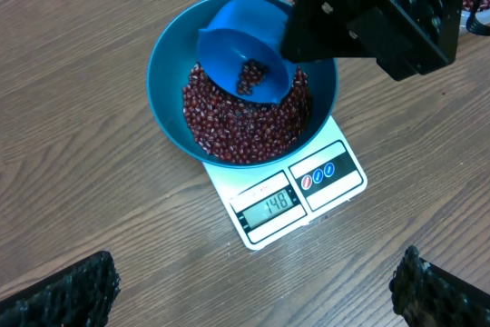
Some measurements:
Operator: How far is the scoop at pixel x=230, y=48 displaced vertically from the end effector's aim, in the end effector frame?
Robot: up by 4.9 centimeters
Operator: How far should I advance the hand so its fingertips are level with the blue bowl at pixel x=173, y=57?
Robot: about 23.4 centimeters
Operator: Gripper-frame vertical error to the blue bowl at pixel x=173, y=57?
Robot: up by 3.9 centimeters
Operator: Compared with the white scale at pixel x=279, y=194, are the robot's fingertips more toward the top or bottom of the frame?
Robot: bottom
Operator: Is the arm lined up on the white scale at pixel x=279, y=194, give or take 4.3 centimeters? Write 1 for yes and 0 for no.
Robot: 0
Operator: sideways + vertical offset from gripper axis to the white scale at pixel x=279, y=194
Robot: right by 2.0 centimeters, then down by 9.9 centimeters
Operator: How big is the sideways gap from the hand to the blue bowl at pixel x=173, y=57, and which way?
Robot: left by 8.5 centimeters
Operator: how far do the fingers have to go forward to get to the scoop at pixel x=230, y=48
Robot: about 20.9 centimeters
